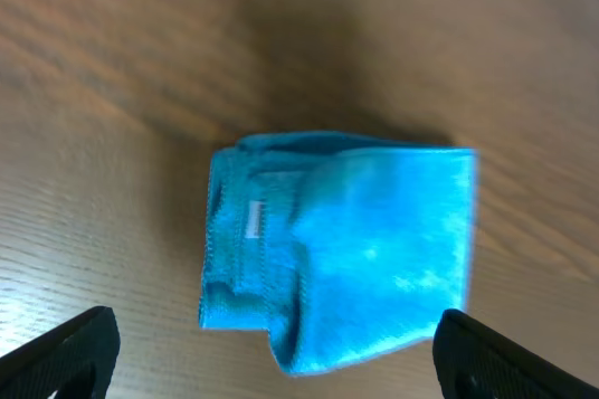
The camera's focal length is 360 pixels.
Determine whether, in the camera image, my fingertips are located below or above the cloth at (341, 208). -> below
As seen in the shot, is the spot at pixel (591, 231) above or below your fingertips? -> above
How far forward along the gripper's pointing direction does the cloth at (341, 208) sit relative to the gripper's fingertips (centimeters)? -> 9.3
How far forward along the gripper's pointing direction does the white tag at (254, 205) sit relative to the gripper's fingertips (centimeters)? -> 8.9
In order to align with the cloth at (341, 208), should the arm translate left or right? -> right
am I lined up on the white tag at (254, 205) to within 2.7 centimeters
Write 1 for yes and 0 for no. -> 1
